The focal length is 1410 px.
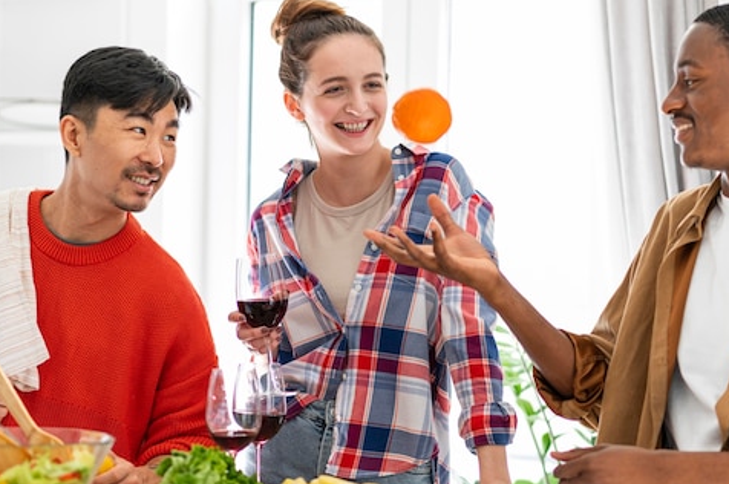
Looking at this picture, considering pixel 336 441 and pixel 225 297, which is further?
pixel 225 297

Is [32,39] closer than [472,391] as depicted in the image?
No

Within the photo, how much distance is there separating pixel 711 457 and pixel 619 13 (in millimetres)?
1718

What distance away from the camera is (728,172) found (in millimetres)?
2500

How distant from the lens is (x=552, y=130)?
4092 millimetres

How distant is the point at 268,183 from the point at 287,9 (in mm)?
1510

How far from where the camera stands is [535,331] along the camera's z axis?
8.43 feet

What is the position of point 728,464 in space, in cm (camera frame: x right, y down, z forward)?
(59, 36, 226)

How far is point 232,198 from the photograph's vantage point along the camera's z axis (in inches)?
174

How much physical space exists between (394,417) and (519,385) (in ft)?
3.67

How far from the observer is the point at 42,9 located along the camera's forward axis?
4437mm

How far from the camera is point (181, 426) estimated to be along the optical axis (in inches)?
103

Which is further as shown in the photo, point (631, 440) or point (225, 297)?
point (225, 297)

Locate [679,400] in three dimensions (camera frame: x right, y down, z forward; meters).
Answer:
(0.56, 0.28, 2.49)

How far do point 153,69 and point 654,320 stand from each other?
1.05 metres

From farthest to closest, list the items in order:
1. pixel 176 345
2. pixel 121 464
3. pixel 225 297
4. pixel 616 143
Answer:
pixel 225 297 → pixel 616 143 → pixel 176 345 → pixel 121 464

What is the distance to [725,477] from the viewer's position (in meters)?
2.25

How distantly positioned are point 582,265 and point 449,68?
2.35ft

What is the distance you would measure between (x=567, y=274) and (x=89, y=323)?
5.92 ft

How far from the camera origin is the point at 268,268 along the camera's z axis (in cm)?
292

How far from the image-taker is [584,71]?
3.88 m

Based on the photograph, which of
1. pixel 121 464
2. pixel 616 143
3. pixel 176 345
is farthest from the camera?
pixel 616 143

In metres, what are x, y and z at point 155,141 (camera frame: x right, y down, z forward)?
(-0.39, -0.19, 2.67)
